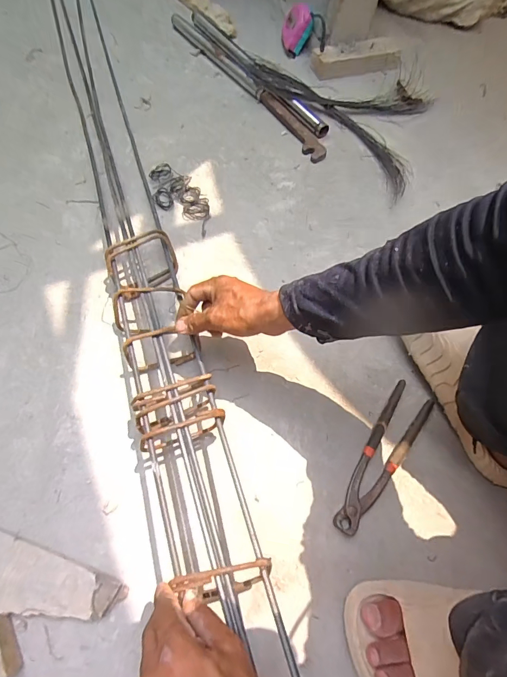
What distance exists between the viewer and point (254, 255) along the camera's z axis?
656 millimetres

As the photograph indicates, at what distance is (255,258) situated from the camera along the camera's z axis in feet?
2.146

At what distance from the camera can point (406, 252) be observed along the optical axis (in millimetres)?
335

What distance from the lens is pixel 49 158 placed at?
0.738 m

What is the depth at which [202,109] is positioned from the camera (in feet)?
2.671

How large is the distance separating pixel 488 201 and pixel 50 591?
56.4 centimetres

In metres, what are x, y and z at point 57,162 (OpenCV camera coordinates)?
(-0.367, -0.329, 0.731)

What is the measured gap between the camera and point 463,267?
30.3 cm

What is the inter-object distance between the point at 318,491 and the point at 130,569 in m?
0.244

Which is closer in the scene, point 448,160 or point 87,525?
point 87,525

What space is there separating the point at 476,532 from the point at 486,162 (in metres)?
0.674

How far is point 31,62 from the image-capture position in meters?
0.854

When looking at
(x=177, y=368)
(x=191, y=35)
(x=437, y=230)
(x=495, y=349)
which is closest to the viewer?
(x=437, y=230)

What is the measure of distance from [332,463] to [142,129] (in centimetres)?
71.0

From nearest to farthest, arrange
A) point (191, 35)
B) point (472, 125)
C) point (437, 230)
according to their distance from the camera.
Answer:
point (437, 230) < point (472, 125) < point (191, 35)

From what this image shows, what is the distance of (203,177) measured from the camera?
71.7cm

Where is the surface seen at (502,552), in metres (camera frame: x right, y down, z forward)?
(0.320, 0.274, 0.499)

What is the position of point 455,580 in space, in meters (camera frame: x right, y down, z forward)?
(0.243, 0.292, 0.470)

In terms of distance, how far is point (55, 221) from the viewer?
0.676 metres

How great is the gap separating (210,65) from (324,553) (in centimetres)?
99.1

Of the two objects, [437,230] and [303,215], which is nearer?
[437,230]

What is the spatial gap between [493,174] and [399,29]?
0.512 meters

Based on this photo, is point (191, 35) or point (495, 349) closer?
point (495, 349)
